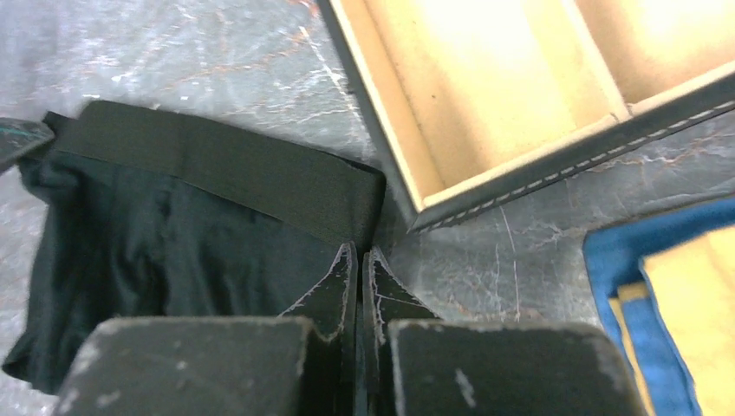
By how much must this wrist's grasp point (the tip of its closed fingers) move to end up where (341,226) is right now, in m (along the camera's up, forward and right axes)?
(0.009, 0.023, -0.009)

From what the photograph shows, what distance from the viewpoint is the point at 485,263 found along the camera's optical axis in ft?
0.505

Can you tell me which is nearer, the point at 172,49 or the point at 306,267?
the point at 306,267

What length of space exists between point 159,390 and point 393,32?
0.169 metres

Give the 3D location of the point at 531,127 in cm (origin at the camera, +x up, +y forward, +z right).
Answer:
(3.1, 14.3, 6.4)

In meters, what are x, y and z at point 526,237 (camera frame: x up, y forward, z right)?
(-0.011, 0.147, 0.063)

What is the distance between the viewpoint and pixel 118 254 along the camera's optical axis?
0.241 m

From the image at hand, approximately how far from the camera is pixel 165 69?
0.782ft

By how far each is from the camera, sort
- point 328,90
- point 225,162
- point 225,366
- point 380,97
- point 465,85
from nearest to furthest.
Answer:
1. point 225,366
2. point 380,97
3. point 465,85
4. point 328,90
5. point 225,162

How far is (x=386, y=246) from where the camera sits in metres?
0.173

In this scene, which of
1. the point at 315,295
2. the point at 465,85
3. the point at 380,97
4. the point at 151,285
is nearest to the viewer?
the point at 315,295

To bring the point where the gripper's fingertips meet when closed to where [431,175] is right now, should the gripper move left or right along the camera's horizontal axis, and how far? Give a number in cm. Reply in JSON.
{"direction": "right", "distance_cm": 2.6}

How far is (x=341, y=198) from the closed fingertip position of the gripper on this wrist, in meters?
0.034

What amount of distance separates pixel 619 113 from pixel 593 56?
16mm

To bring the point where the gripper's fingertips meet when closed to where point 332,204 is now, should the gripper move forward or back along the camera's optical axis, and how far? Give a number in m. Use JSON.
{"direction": "forward", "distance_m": 0.026}

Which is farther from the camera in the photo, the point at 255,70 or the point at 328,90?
the point at 255,70

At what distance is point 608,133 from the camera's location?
0.313 feet

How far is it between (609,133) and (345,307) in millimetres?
80

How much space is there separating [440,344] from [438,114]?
0.453 ft

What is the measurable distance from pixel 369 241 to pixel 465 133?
62 millimetres

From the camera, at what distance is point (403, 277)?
0.169m

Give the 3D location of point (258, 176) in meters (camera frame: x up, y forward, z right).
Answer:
(0.017, 0.196, -0.056)

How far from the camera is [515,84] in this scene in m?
0.146

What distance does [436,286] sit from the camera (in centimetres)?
16.2

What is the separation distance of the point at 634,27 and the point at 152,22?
268mm

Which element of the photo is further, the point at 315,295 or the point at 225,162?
the point at 225,162

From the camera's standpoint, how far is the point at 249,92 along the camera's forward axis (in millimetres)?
209
